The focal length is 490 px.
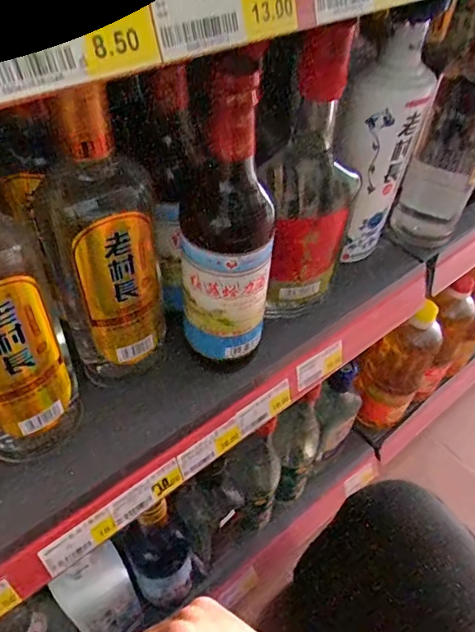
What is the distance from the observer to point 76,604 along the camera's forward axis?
456 mm

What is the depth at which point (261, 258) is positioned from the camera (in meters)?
0.341

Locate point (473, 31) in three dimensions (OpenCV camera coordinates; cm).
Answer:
(20.0, -24.1, 41.6)

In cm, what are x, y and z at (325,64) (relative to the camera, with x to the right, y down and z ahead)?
(5.9, -16.7, 32.6)

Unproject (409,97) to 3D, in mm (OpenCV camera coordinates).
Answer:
(136, -173, 389)

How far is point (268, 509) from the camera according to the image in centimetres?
64.0

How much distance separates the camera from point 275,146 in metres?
0.379

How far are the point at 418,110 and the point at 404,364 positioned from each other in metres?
0.394

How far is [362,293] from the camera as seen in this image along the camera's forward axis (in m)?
0.508

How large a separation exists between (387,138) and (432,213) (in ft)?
0.481

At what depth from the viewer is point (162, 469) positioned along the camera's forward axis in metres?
0.383

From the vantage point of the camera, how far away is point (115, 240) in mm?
297

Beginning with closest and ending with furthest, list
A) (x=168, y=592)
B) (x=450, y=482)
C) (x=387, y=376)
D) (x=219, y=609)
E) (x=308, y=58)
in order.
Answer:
1. (x=219, y=609)
2. (x=308, y=58)
3. (x=168, y=592)
4. (x=387, y=376)
5. (x=450, y=482)

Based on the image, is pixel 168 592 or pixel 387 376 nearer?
pixel 168 592

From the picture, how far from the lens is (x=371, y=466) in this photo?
0.757 metres

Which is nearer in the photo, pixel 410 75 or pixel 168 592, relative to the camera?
pixel 410 75

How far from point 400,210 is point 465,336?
30.4 cm

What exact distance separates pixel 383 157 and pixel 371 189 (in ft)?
0.105

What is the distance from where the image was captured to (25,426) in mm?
329

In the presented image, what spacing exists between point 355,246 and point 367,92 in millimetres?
156

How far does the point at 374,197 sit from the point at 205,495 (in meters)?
0.348

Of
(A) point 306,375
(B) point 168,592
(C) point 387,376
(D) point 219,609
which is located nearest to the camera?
(D) point 219,609

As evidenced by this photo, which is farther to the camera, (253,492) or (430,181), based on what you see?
(253,492)
